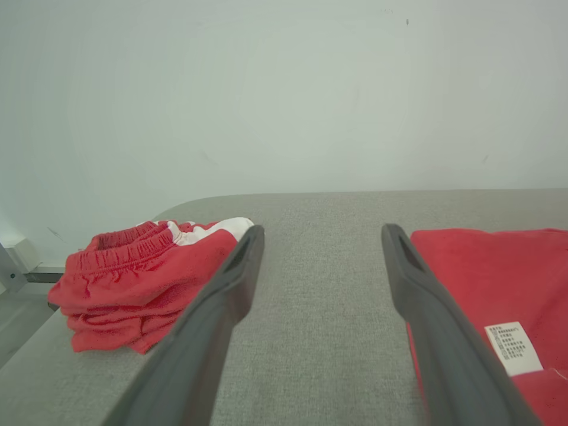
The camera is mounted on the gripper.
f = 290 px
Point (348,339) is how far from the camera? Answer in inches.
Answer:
8.4 inches
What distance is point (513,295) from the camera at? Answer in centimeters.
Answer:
20.9 centimeters
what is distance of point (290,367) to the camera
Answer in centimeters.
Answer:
20.6 centimeters
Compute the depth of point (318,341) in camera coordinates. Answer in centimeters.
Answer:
21.8 centimeters
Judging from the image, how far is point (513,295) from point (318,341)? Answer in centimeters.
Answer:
16.5 centimeters
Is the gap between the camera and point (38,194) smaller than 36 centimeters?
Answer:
no
